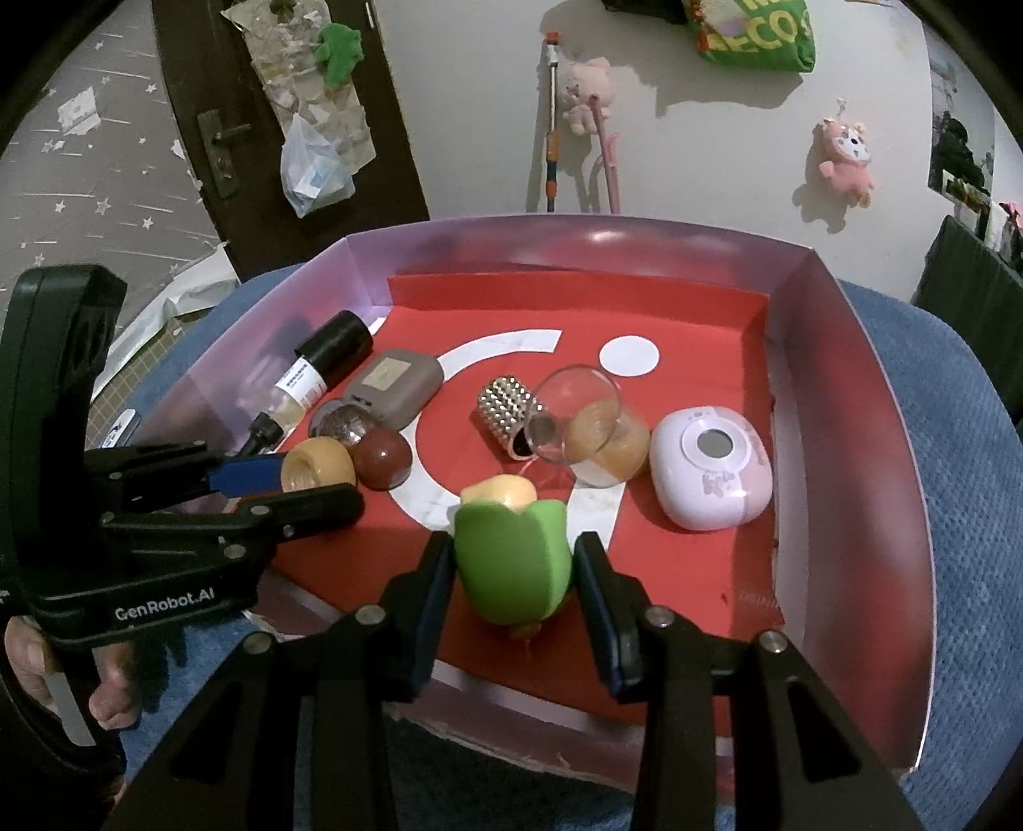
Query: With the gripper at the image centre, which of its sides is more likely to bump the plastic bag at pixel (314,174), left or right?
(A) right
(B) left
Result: B
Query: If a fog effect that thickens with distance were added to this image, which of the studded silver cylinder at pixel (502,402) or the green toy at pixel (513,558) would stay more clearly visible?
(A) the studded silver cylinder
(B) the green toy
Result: B
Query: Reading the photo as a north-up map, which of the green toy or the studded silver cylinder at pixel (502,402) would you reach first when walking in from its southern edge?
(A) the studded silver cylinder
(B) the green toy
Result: B
